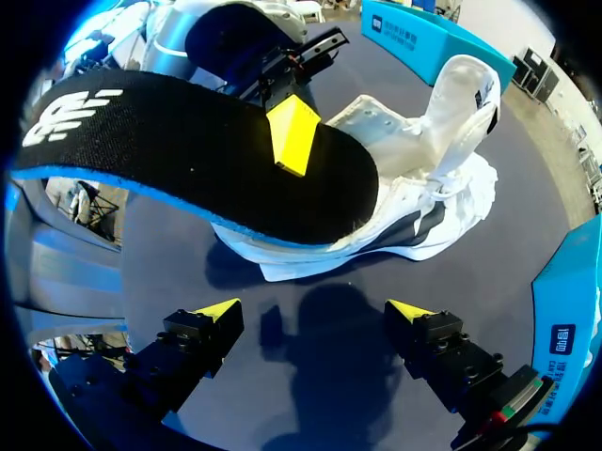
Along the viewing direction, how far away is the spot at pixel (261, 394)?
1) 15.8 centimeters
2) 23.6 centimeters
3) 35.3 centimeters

1) 15.8 centimeters

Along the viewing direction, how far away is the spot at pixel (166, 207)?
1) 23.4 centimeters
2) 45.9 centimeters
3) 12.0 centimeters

1) 23.4 centimeters

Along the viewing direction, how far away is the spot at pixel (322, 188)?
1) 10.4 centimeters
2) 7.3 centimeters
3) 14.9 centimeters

1) 10.4 centimeters

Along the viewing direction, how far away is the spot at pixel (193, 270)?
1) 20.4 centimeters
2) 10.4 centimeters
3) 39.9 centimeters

1) 20.4 centimeters

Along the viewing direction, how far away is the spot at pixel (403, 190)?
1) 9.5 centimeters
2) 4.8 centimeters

1) 9.5 centimeters

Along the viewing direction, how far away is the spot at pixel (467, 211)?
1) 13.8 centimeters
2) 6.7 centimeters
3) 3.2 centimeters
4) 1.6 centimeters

1) 13.8 centimeters

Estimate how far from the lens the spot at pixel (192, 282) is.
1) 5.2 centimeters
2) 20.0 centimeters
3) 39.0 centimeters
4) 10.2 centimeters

2) 20.0 centimeters

